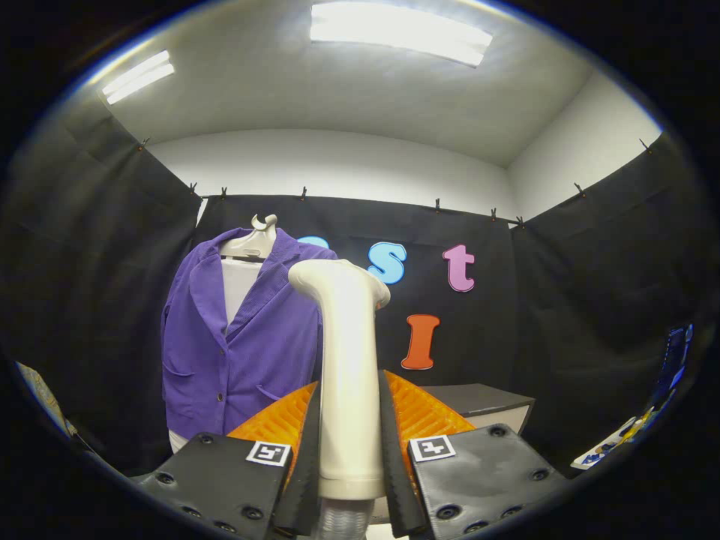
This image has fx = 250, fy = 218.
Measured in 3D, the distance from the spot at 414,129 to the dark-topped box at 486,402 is 277.1 centimetres.
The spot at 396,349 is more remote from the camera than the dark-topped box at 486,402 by 57.9 centimetres.
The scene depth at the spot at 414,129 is 221.7 centimetres.
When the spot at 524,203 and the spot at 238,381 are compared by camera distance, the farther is the spot at 524,203.
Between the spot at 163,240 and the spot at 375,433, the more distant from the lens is the spot at 163,240.
